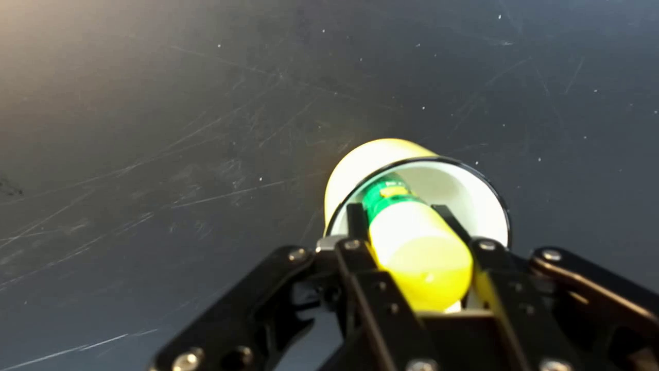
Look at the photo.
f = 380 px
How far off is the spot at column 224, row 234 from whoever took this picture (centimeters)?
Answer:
Roughly 27.6 centimeters from the viewpoint.
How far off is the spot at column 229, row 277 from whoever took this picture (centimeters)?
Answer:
It's roughly 28.7 centimeters from the lens.
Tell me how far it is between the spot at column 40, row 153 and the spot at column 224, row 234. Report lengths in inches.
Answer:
I get 5.1 inches.
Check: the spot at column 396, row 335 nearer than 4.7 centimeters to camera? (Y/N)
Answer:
N.
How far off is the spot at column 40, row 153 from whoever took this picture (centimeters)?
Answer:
About 25.1 centimeters.
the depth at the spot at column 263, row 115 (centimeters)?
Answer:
Somewhere near 25.3 centimeters.
